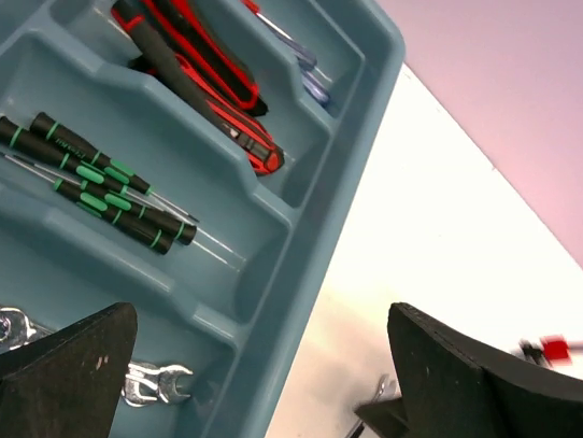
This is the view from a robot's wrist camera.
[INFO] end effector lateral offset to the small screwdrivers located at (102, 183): left: 13.2 centimeters
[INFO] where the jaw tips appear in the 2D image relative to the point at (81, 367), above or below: above
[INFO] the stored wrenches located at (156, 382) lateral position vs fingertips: left: 9.0 centimeters
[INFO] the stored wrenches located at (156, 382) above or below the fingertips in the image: below
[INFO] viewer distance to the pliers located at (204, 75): 37.8 centimeters
